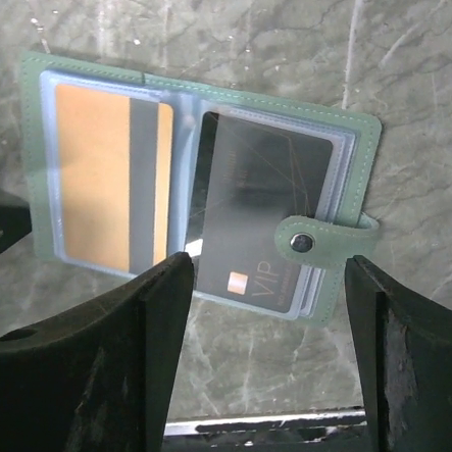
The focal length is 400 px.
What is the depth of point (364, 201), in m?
0.175
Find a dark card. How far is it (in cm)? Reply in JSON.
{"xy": [259, 172], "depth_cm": 17.9}
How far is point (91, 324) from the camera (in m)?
0.084
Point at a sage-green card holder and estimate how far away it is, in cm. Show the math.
Location: (148, 166)
Endpoints: (23, 158), (377, 227)
Size in pixels = sqrt((377 - 23)**2 + (227 - 158)**2) = 361 px
True size ~ 17.6 cm
Depth = focal length * true size / size in pixels = 400 * 17.6 / 361 = 19.5 cm
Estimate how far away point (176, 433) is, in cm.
25.0
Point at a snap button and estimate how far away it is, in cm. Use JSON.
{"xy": [302, 243], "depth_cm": 18.7}
